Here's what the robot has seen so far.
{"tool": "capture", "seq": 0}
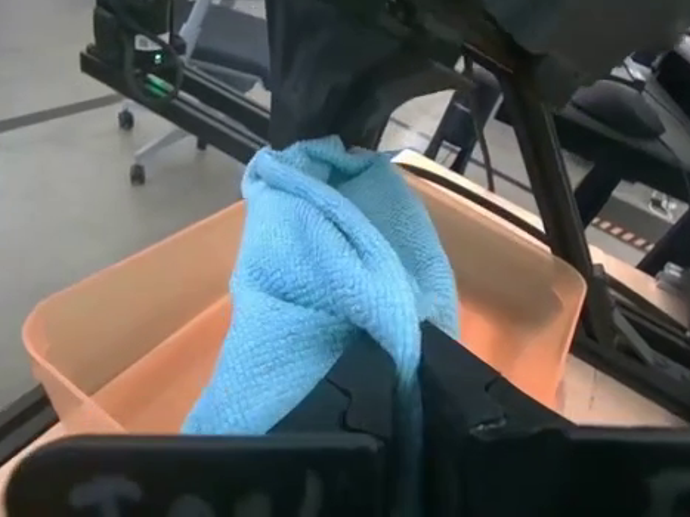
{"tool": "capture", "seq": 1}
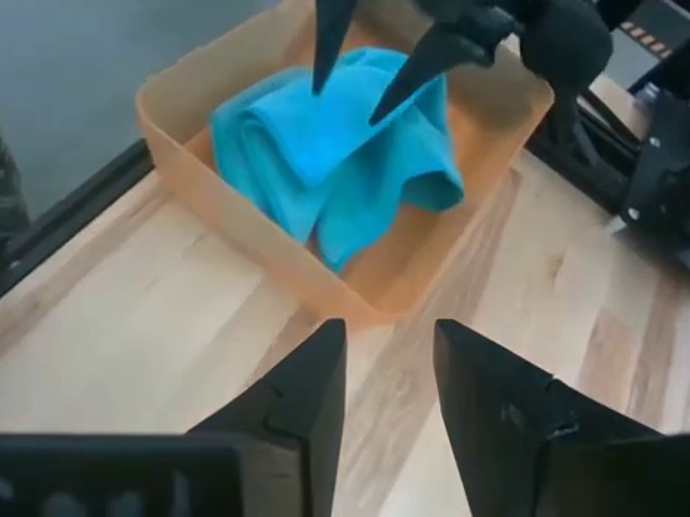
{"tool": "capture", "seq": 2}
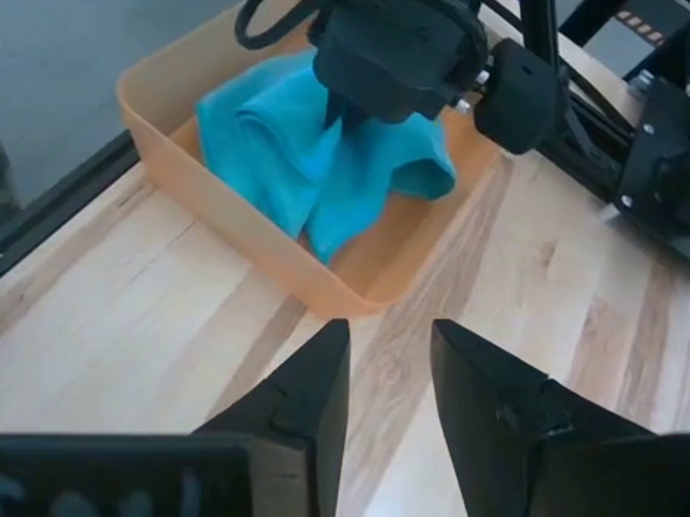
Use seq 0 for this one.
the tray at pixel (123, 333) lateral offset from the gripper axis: Left 0.113 metres.
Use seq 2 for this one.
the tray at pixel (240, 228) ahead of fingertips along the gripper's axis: 0.162 metres.
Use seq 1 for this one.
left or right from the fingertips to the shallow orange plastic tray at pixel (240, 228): Left.
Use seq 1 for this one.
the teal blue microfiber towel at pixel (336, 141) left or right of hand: Left.
